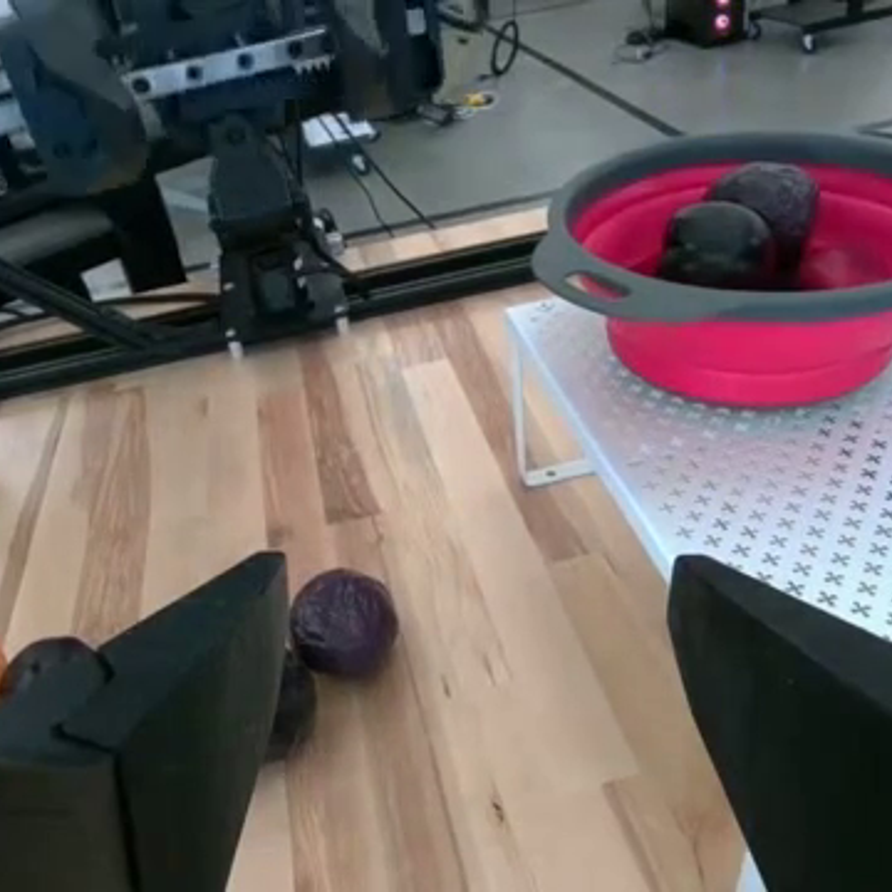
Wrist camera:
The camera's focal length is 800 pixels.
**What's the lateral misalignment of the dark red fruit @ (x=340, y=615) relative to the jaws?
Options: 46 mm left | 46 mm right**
46 mm left

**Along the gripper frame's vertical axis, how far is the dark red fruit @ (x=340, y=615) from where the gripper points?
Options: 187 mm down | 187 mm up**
187 mm down

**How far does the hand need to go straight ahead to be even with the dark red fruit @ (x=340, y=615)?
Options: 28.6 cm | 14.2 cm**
28.6 cm

